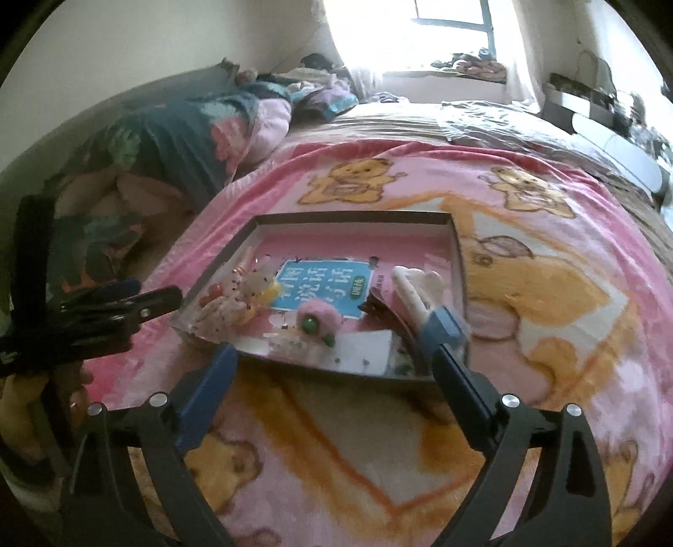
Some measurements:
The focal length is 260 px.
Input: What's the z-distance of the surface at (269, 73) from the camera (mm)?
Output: 1606 mm or so.
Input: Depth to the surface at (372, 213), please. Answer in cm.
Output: 34.3 cm.
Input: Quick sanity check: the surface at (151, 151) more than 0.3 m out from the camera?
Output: yep
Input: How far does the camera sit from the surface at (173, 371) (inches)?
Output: It's about 9.6 in away.
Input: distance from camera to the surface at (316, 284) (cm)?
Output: Estimated at 30.4 cm.
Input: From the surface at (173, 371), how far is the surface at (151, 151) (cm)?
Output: 41.6 cm or so.
